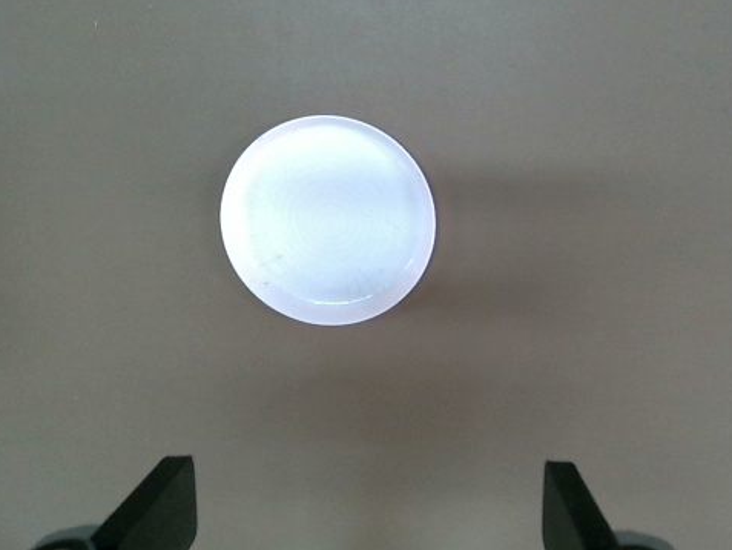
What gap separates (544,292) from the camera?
21.09 inches

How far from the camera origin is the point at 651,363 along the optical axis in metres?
0.548

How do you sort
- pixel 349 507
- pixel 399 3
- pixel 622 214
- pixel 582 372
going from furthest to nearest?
pixel 349 507 → pixel 582 372 → pixel 622 214 → pixel 399 3

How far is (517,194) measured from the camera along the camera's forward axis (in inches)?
20.13

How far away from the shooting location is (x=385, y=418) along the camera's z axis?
0.586m

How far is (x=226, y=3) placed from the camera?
1.590 ft

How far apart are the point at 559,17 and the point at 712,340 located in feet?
1.078

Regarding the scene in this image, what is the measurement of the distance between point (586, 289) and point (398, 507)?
29.4 cm

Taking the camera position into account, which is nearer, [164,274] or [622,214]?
[622,214]

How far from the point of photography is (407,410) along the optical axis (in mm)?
582

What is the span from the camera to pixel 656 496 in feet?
1.938

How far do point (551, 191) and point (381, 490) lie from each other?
0.344 m

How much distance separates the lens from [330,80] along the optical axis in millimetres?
496

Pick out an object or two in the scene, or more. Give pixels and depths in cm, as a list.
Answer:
- white round plate [327,218]: 53.0 cm

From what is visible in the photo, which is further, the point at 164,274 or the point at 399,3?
the point at 164,274

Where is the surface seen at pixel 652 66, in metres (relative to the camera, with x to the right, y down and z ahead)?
(0.239, -0.173, 0.470)

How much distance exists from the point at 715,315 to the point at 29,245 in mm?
635

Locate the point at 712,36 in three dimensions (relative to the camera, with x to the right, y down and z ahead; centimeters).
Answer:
(28.5, -19.6, 45.9)
